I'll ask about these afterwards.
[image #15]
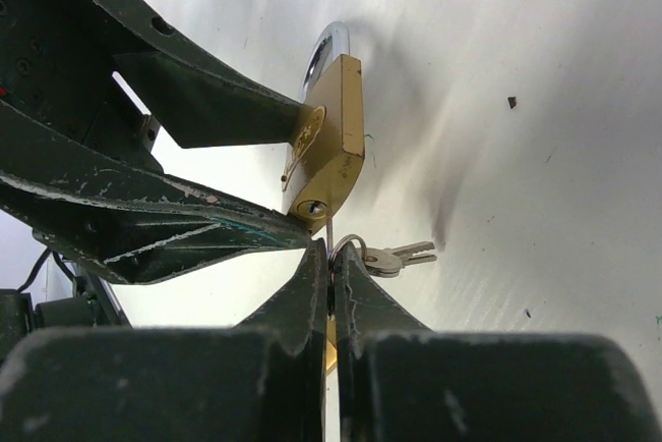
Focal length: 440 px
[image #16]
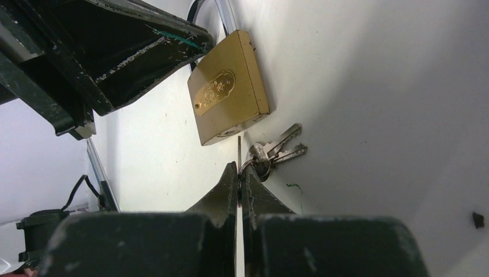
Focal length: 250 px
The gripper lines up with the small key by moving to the right.
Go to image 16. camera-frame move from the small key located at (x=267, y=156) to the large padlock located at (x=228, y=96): 0.9 inches to the left, 1.3 inches up and 0.0 inches back
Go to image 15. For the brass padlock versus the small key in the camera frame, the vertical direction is up.
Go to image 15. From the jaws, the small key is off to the right as seen in the photo.
